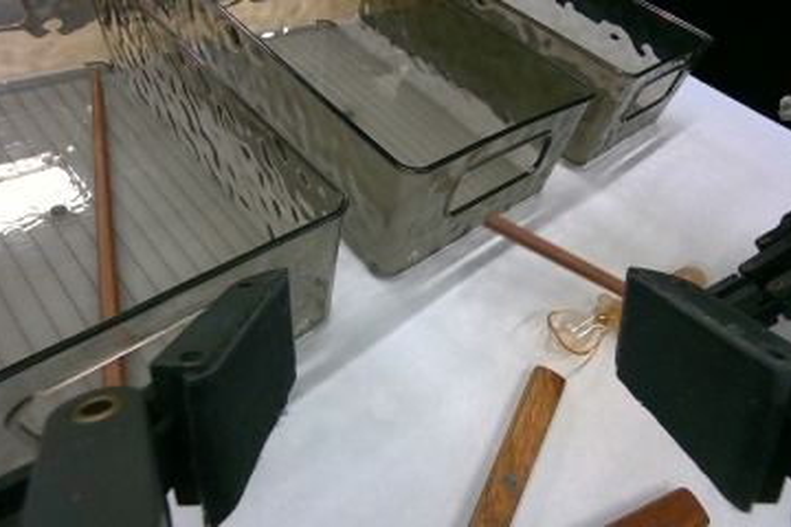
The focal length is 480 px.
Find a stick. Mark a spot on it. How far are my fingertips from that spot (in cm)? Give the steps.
Where the fingertips would meet: pixel (460, 295), depth ≈ 11.4 cm
Stick: pixel (502, 492), depth ≈ 18.6 cm
Forward = object depth − fingertip depth = 18.6 − 11.4 = 7.2 cm
Right of the fingertips ≈ 2.3 cm
Down from the fingertips ≈ 8.2 cm
Total distance = √(forward² + right² + down²) = √(7.2² + 2.3² + 8.2²) = 11.2 cm
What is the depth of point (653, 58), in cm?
41.4
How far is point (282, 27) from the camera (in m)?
0.40
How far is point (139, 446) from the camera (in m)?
0.06
